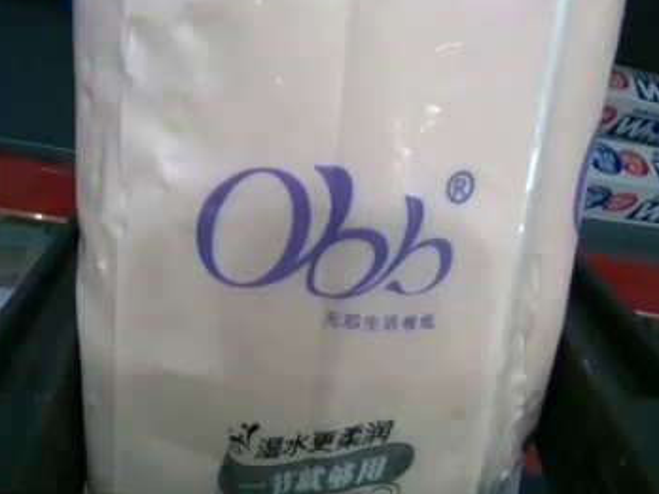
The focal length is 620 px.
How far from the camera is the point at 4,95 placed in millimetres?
372

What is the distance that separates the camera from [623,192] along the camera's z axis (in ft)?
1.417

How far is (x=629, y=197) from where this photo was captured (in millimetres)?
439

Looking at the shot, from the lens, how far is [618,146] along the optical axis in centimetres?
43.9

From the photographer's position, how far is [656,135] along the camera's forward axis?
506 mm

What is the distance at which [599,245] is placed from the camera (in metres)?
0.448

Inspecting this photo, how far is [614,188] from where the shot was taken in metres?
0.427
